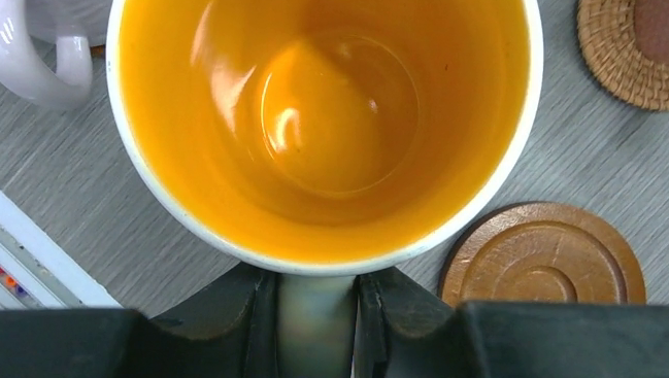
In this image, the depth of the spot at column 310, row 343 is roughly 4.3 in.
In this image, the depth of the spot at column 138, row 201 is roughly 9.7 in.
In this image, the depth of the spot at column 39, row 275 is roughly 10.3 in.
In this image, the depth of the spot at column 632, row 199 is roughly 9.7 in.
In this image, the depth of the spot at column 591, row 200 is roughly 9.7 in.
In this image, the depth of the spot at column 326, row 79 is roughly 5.8 in.
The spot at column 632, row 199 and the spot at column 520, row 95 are 8.2 in apart.
